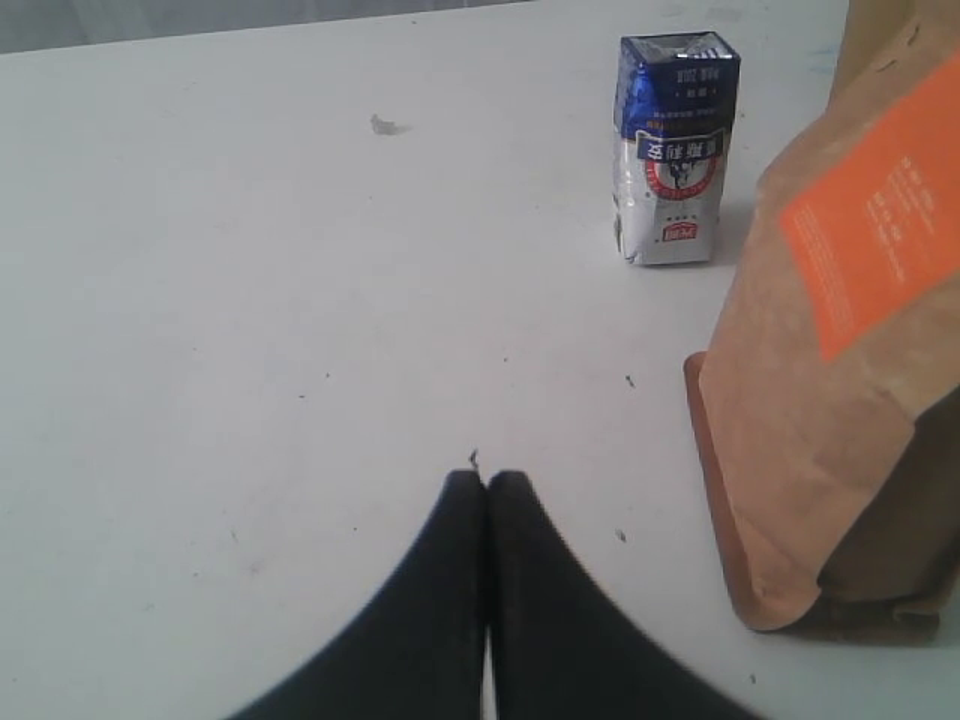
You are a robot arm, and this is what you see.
On the screen, to get to the brown pouch, which vertical direction does the blue-white carton located at [675, 150] need to take? down
which way to slide the blue-white carton located at [675, 150] so it lines up with the gripper, left or right in the photo? left
Answer farther or closer: relative to the camera, which way must the brown pouch move to reach the blue-white carton located at [675, 150]? farther
The brown pouch left or right of gripper? right
